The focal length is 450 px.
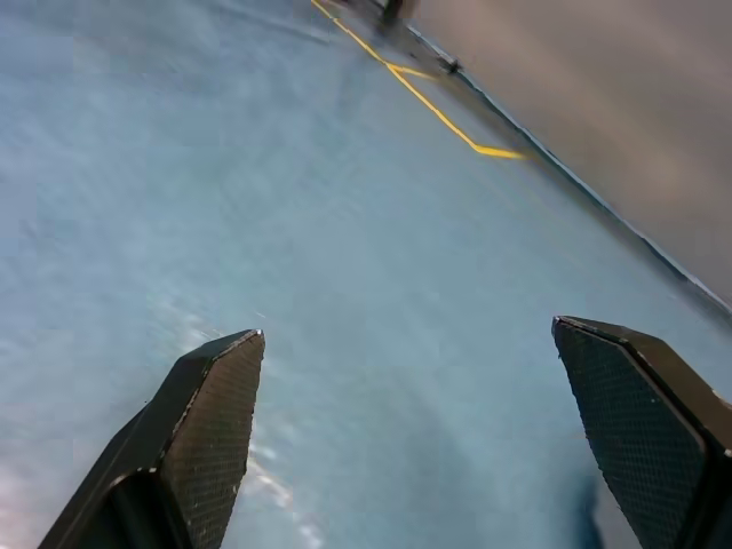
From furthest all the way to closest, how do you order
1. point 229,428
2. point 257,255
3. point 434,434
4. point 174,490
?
point 257,255
point 434,434
point 229,428
point 174,490

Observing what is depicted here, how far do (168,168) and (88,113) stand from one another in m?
0.043

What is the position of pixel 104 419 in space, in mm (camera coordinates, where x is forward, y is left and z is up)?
(116, 67, -36)

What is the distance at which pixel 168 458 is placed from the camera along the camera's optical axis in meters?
0.061

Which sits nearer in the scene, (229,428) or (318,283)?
(229,428)

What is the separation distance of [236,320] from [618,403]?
120 millimetres

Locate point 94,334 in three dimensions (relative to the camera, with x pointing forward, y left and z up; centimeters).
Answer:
(12.9, 7.8, -1.6)

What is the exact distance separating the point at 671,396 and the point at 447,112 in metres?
0.537

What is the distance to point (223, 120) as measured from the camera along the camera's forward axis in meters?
0.251

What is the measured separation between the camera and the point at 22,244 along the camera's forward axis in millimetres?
137

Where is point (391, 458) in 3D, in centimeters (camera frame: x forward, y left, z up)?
(14.8, -0.9, -5.9)

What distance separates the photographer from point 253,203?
21.1 cm

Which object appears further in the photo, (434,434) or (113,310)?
(434,434)

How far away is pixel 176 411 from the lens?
0.219ft

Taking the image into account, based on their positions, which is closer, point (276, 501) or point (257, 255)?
point (276, 501)

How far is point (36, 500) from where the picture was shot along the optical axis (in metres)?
0.098

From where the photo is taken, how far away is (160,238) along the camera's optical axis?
0.166 metres

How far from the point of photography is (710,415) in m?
0.062

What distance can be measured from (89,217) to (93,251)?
0.017 metres

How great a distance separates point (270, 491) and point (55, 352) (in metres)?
0.069

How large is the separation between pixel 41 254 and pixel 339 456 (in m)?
0.112

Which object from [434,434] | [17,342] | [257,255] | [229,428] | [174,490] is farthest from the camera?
[257,255]

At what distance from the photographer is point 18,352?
116 mm
